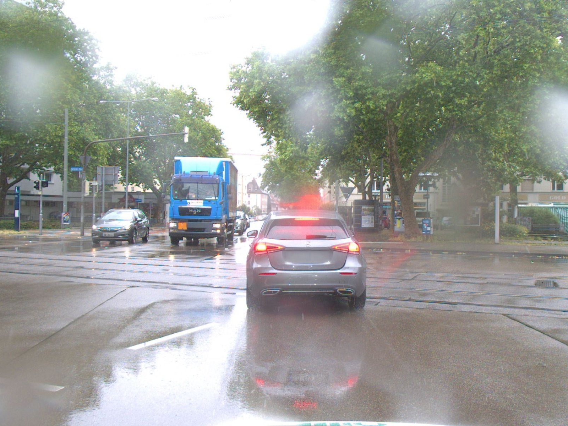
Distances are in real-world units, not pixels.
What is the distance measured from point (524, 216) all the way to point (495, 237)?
61.8 ft

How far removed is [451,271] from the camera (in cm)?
1430

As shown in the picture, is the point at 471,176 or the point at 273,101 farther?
the point at 471,176

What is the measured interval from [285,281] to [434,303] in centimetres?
269

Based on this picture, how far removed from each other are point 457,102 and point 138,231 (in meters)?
16.5

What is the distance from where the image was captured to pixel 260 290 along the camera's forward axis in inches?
308

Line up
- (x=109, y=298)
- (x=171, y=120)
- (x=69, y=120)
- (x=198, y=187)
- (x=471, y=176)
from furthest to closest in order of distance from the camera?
(x=171, y=120) > (x=69, y=120) > (x=471, y=176) > (x=198, y=187) > (x=109, y=298)

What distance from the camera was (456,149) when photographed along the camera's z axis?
136 feet

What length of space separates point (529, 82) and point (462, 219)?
27.3ft

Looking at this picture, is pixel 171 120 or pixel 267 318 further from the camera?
pixel 171 120

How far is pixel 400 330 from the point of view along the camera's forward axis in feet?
24.0

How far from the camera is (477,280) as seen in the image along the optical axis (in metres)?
12.2

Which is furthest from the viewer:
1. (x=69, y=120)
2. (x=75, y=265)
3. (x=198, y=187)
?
(x=69, y=120)

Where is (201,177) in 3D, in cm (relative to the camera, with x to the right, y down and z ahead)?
(-355, -146, 2501)

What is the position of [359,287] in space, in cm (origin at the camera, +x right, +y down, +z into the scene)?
(103, 97, 784)

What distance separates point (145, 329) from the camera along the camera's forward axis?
23.8ft

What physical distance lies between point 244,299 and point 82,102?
49.4 meters

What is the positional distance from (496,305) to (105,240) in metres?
19.4

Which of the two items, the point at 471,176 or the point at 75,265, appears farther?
the point at 471,176

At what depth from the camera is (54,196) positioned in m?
78.6

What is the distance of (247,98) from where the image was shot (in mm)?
32226

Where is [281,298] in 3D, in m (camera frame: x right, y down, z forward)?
(-0.03, 1.12, 7.85)

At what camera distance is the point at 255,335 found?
7.82 m
